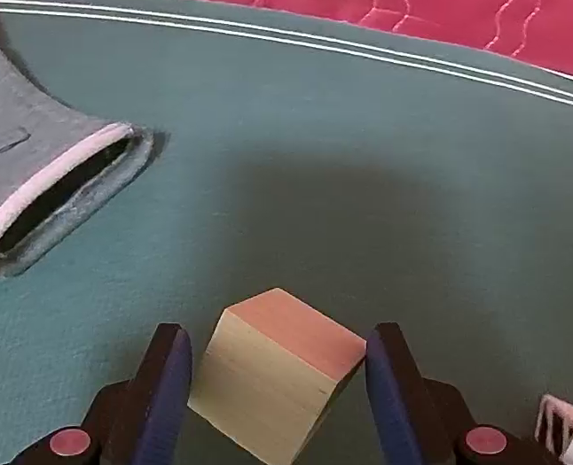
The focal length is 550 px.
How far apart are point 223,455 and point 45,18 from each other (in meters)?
0.259

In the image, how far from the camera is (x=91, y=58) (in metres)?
0.260

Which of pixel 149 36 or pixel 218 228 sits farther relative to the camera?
pixel 149 36

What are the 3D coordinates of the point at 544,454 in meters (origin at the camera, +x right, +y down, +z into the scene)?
(0.040, 0.036, 0.074)

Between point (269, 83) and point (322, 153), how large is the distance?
0.185 ft

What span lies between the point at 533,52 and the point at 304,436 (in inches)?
14.47

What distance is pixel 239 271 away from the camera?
0.194 m

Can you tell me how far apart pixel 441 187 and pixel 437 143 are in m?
0.034

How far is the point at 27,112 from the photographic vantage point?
0.204m

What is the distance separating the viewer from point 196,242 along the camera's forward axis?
0.199m

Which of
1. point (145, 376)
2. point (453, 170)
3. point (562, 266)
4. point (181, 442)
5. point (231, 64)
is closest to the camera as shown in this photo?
point (145, 376)

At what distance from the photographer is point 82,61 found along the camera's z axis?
10.14 inches

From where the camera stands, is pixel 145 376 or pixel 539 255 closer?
pixel 145 376

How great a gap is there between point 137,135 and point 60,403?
4.13 inches

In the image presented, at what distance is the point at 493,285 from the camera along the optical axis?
215 millimetres

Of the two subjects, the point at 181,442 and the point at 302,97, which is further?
the point at 302,97

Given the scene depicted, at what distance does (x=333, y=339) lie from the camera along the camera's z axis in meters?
0.119

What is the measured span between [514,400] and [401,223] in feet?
0.289

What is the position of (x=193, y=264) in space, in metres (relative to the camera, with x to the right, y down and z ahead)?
(-0.033, 0.012, 0.192)

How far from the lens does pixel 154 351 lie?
4.25 inches

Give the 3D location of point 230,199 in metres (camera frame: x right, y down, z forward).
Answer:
(-0.022, -0.013, 0.216)

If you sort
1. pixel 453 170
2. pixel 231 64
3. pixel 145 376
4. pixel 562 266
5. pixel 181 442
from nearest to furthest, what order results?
1. pixel 145 376
2. pixel 181 442
3. pixel 562 266
4. pixel 453 170
5. pixel 231 64

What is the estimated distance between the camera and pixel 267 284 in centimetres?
19.3
